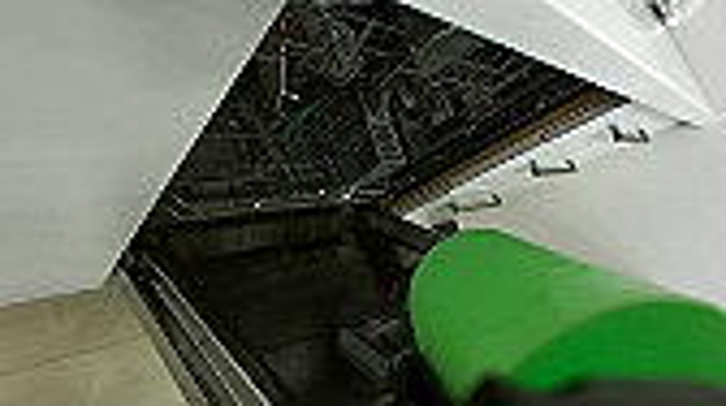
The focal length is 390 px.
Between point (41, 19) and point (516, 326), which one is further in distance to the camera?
point (41, 19)

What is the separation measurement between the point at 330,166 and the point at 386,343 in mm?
593

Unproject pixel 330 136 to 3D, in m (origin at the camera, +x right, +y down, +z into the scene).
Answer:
(-0.080, -0.166, 0.971)

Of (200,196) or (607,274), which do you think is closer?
(607,274)

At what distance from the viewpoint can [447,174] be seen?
2.940ft

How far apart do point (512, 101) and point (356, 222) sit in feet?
1.436

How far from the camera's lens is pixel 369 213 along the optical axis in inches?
38.51

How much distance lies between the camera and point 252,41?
23.6 centimetres

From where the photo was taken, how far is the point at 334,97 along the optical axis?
947 mm

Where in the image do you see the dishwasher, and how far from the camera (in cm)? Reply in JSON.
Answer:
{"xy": [326, 161], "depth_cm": 99.3}

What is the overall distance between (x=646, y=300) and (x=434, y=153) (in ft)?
2.657

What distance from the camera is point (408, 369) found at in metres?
0.125

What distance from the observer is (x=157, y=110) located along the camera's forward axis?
267 mm

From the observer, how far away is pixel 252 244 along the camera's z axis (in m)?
0.761

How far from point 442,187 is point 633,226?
58.3cm

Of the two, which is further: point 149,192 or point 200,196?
point 200,196

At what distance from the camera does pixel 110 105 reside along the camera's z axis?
0.811ft

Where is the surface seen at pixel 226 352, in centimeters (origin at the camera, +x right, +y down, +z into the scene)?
(-14.0, 15.4, 40.4)
